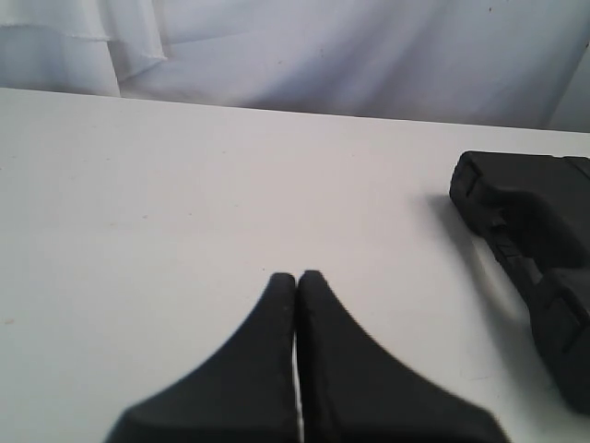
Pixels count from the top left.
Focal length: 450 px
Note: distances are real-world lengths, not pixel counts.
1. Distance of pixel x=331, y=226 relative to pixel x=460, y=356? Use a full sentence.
Taking depth into account, pixel x=460, y=356 and pixel x=331, y=226 are 170 millimetres apart.
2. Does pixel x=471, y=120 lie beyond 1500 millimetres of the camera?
no
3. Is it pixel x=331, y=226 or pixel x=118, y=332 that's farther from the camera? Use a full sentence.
Between pixel x=331, y=226 and pixel x=118, y=332, the object deeper in the scene is pixel x=331, y=226.
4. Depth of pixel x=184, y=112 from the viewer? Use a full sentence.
Seen from the camera, pixel x=184, y=112 lies at a depth of 664 millimetres.
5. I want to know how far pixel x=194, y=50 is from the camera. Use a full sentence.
As far as I can tell, pixel x=194, y=50 is 812 millimetres from the camera.
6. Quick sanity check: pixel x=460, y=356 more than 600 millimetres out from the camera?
no
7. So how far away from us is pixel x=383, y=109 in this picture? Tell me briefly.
Looking through the camera, pixel x=383, y=109 is about 871 millimetres away.
